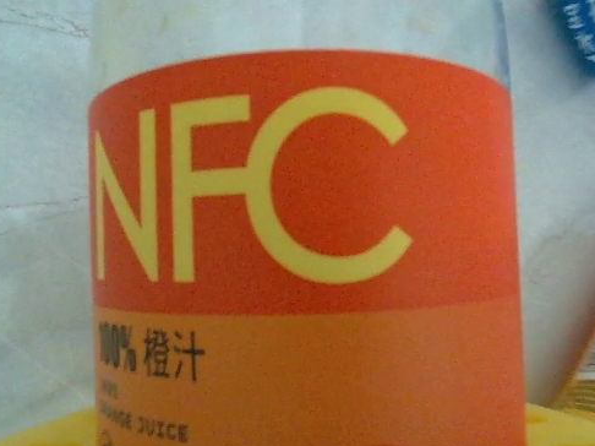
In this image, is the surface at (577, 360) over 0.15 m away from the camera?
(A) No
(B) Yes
(B)
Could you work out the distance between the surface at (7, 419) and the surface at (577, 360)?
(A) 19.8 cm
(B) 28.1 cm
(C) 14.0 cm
(A)
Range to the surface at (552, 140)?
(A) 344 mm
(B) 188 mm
(B)
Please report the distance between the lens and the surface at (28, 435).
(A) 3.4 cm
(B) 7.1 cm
(B)
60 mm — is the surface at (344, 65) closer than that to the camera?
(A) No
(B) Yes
(B)
